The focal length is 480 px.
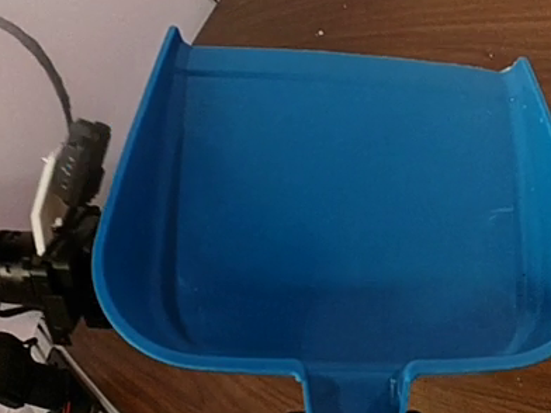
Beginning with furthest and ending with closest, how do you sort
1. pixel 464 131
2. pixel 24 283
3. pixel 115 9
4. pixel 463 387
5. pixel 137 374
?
pixel 115 9, pixel 137 374, pixel 24 283, pixel 463 387, pixel 464 131

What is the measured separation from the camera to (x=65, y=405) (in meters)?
0.577

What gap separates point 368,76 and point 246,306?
8.2cm

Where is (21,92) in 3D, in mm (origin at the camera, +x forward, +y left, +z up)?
(714, 433, 183)

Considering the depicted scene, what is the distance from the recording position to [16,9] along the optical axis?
2.241ft

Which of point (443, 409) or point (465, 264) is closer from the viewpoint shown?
point (465, 264)

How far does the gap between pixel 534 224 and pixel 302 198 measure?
0.066 m

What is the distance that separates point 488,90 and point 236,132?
83mm

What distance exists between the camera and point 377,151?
0.137 meters

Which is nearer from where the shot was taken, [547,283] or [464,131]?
[547,283]

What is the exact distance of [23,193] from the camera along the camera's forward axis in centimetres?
73.7

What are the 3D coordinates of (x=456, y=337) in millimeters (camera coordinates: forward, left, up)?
(111, -45, -34)

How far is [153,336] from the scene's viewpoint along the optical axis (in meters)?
0.101

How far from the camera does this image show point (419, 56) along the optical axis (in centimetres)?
44.2

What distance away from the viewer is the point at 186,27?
2.988 feet

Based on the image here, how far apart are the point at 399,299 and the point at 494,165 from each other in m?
0.052

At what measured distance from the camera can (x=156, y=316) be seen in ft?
0.367

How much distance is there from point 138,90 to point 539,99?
829 mm

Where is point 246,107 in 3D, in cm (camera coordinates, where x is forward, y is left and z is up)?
(14.5, 0.9, 3.0)

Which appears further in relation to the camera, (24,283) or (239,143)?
(24,283)

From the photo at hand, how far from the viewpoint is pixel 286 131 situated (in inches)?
5.54

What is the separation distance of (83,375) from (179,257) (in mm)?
588

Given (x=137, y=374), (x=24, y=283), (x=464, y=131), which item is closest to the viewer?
(x=464, y=131)
